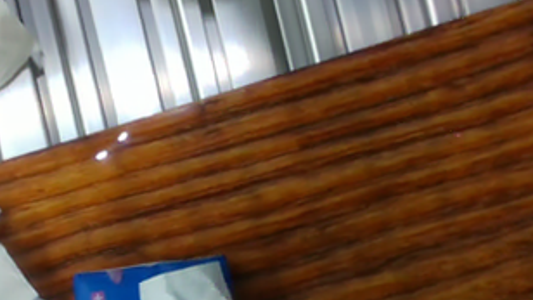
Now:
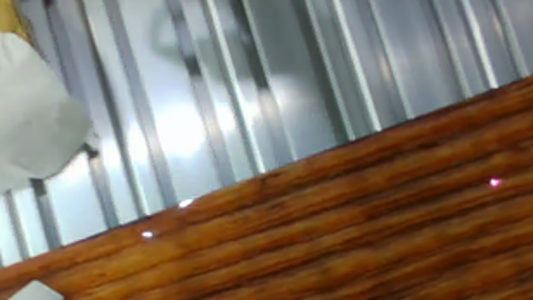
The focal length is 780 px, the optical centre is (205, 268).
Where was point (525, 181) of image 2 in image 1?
[456, 118]
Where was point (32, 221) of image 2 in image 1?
out of view
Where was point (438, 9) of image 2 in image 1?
out of view
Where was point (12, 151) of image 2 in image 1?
out of view
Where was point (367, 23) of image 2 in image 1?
out of view
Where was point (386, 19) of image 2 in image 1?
out of view
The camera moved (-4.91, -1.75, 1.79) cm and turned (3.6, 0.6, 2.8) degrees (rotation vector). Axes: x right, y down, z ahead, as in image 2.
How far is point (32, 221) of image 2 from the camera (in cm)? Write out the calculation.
Same point in image 1: out of view, so can't triangulate
Estimated depth ≈ 50.2 cm
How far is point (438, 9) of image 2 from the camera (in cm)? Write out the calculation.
Same point in image 1: out of view, so can't triangulate
Estimated depth ≈ 52.2 cm
